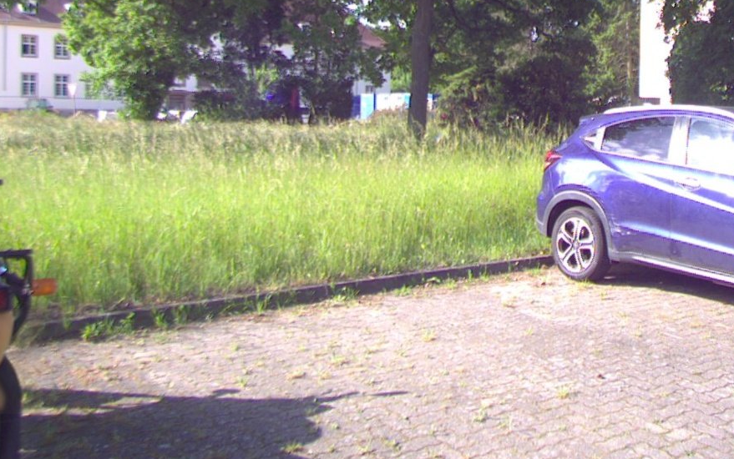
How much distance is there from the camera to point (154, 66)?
49.3 meters

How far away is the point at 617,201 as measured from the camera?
6.91 metres

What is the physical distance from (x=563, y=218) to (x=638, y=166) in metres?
0.97

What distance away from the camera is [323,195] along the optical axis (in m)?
8.37

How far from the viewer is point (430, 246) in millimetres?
7802

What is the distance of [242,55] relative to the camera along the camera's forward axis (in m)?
46.7

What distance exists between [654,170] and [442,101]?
28884mm

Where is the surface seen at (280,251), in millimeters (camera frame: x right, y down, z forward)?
(-687, 164, 7168)

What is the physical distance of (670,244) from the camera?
6.49 m

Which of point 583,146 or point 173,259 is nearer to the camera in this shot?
point 173,259

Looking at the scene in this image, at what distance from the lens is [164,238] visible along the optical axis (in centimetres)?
685

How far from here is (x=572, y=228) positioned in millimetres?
7511

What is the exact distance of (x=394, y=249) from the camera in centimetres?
759

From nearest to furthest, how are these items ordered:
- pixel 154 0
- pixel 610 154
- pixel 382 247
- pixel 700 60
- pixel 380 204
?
1. pixel 610 154
2. pixel 382 247
3. pixel 380 204
4. pixel 700 60
5. pixel 154 0

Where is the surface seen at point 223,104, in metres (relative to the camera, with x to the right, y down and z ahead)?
(-7.97, -6.86, 48.57)

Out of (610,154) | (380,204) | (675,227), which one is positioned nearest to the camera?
(675,227)

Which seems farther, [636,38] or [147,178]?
[636,38]

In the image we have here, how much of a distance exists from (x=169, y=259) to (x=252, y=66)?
43204 millimetres

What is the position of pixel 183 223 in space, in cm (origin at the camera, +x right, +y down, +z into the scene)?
(-139, -6, 683)

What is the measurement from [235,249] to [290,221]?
1.94 feet

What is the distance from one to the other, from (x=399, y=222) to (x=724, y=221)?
11.0 feet

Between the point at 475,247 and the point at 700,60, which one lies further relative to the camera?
the point at 700,60

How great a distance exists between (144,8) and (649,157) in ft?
136
